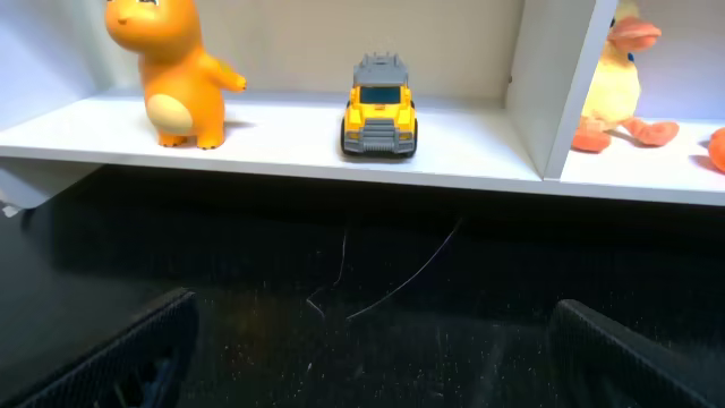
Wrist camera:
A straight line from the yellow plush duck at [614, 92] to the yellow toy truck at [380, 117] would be 8 inches long.
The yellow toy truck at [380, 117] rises 3 inches from the shelf.
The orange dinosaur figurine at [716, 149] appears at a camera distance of 11 inches.
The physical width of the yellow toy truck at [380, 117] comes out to 2 inches.
